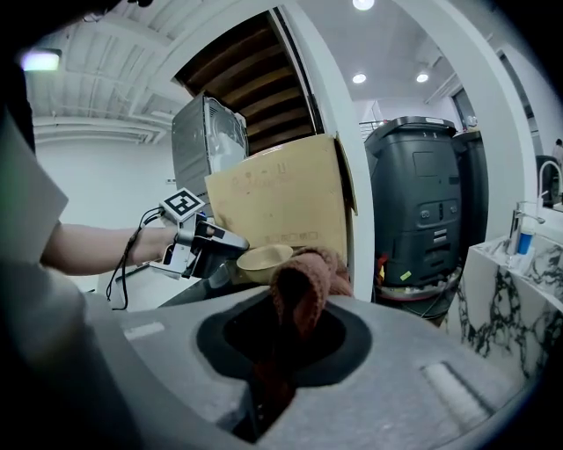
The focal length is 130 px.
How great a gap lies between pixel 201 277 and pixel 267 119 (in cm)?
211.2

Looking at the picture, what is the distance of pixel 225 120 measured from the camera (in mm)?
922

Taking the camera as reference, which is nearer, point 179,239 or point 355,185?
point 179,239

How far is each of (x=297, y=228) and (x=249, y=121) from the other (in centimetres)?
197.8

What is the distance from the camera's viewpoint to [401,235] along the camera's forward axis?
22.27 inches

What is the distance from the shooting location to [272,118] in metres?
1.607

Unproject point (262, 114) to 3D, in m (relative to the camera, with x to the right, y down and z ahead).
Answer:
(-0.302, -1.469, 1.527)

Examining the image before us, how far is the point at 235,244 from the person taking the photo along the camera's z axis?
0.846 feet

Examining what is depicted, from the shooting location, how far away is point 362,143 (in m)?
0.461

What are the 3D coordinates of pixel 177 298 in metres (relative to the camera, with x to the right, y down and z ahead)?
(-0.245, 0.175, 0.230)

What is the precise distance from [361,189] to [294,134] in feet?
5.730

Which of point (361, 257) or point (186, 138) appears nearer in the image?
point (361, 257)

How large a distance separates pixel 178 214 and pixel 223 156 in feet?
2.861

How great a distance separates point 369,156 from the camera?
0.680 m

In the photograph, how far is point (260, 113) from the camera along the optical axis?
1.506 m

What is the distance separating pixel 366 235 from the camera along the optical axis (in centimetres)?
51.8

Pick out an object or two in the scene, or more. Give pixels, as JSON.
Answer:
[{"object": "brown cloth", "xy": [303, 276]}, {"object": "bowl", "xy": [263, 259]}, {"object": "black bin", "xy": [423, 211]}]

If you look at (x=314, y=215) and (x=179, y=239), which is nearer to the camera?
(x=179, y=239)
